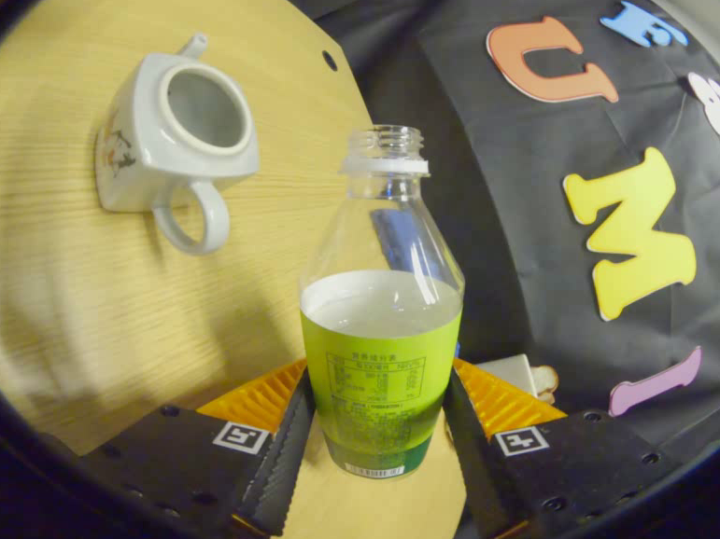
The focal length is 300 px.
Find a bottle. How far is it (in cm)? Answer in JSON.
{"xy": [379, 282], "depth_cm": 9.2}
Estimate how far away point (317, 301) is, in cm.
9.4
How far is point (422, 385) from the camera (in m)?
0.093
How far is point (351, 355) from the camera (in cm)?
8.7
